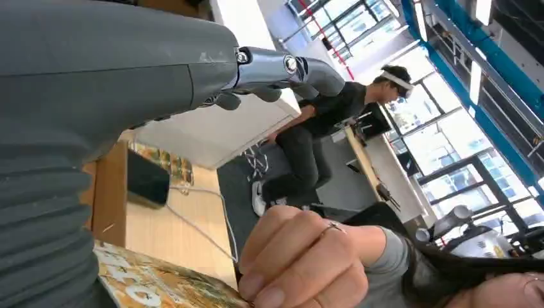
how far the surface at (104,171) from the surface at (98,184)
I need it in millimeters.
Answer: Just about 16 mm.
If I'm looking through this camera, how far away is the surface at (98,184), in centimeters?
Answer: I'd say 30.7 cm.
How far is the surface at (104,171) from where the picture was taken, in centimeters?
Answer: 30.8 cm or so.
